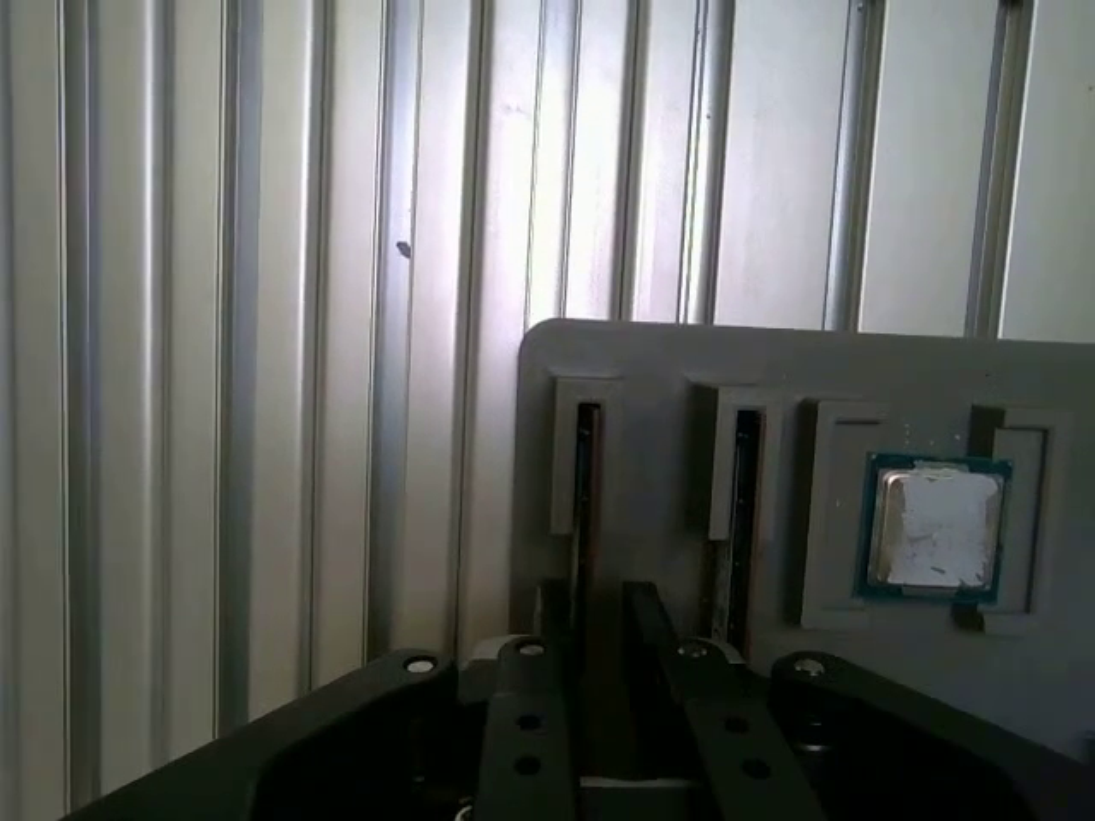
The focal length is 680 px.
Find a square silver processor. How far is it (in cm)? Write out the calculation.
Location: (936, 512)
Edges: (929, 591), (942, 464)
Span in pixels = √((942 − 929)² + (591 − 464)²) = 128 px
Physical span ≈ 3.3 cm
Depth = focal length × physical span ÷ span in pixels = 680 × 3.3 ÷ 128 = 17.5 cm
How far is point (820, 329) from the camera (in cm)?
18.0
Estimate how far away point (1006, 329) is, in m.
0.181
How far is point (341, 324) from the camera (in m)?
0.178
